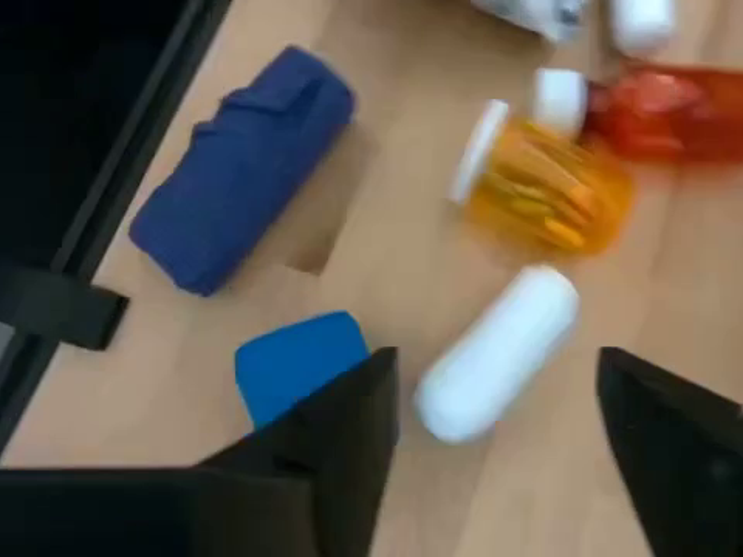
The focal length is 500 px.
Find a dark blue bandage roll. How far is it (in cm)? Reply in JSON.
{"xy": [257, 149], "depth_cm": 18.2}
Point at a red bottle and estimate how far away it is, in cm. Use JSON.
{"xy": [674, 115], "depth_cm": 20.6}
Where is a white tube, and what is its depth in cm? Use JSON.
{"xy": [471, 386], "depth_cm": 18.2}
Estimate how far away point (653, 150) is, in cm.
21.2
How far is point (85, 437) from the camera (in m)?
0.194
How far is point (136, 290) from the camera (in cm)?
20.5
